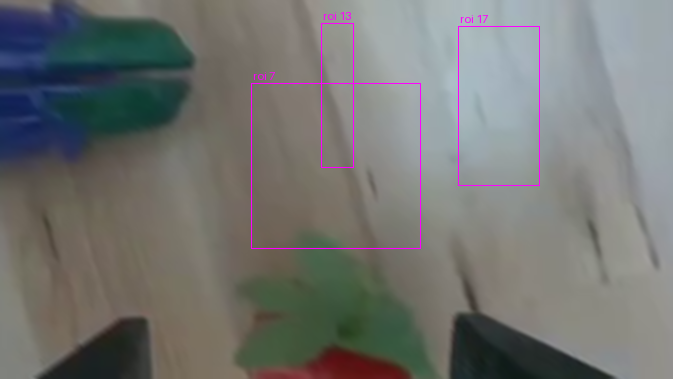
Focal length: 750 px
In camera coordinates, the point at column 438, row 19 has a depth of 15.9 centimeters.
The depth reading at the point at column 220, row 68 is 15.9 centimeters.
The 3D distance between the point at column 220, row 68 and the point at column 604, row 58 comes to 7.7 centimeters.
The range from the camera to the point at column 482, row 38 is 15.9 centimeters.
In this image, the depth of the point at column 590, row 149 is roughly 15.9 centimeters.
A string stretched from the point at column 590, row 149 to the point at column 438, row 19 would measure 4.0 centimeters.
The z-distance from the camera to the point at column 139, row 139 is 15.9 centimeters.
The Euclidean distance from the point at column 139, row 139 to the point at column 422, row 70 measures 6.1 centimeters.
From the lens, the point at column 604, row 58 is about 15.9 centimeters away.
